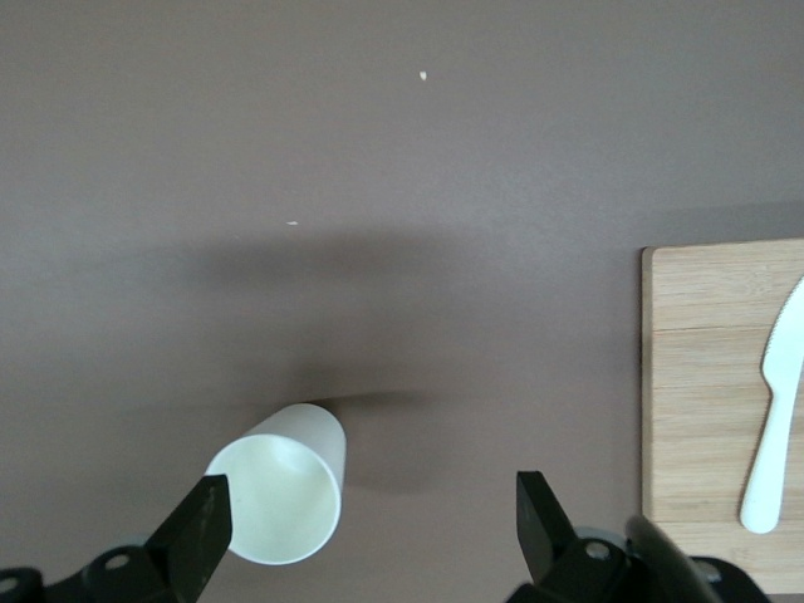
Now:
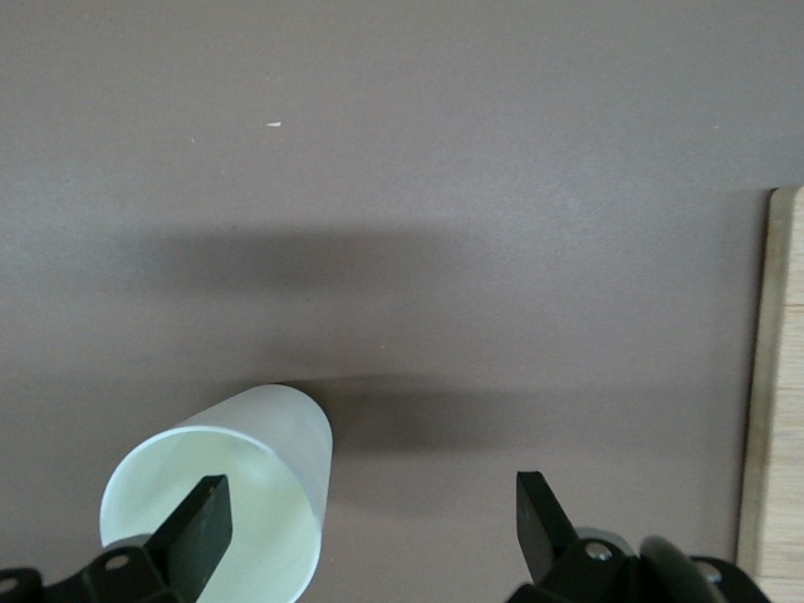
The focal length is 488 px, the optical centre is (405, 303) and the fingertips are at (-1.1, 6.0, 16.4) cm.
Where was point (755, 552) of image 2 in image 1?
[650, 504]
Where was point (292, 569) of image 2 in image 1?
[316, 534]
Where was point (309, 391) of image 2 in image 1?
[326, 403]
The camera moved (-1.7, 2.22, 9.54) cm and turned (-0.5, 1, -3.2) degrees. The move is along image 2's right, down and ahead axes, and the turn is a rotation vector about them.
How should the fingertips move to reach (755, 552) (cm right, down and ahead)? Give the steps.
Same point in image 1: (650, 504)
Lens distortion: small
Corrected for the turn = (650, 504) rotated by (0.5, -1, 3.2) degrees = (627, 510)
Disparity in x = 627 - 755 = -128 px
Pixels from centre = 627 - 405 = 222 px
Depth = (focal length * move right - pixels from centre * move ahead) / disparity = (488 * (-1.7) - 222 * 9.54) / (-128) = (-829.6 - 2117.88) / (-128) = -2947.48 / (-128) = 23.0 cm
Right of the camera ~ 16.7 cm
Down from the camera ~ 11.9 cm
Offset = (right, down, depth) - fingertips = (16.7, 11.9, 23.0) - (-1.1, 6.0, 16.4) = (17.8, 5.9, 6.6) cm
If I closed now, would that point be between the fingertips? no
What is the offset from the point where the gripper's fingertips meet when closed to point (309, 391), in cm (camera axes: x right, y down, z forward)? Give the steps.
Same point in image 1: (326, 403)
Lens distortion: small
Corrected for the turn = (326, 403) rotated by (0.5, -1, 3.2) degrees = (312, 394)
Disparity in x = 312 - 309 = 3 px, too small to triangulate
Depth ~ 23.9 cm
Right of the camera = (x - centre x) * depth / focal length = (309 - 405) * 23.9 / 488 = -4.7 cm
Down from the camera = (y - centre y) * depth / focal length = (391 - 303) * 23.9 / 488 = 4.3 cm
Offset = (right, down, depth) - fingertips = (-4.7, 4.3, 23.9) - (-1.1, 6.0, 16.4) = (-3.6, -1.7, 7.5) cm
If I closed now, would that point be between the fingertips? no
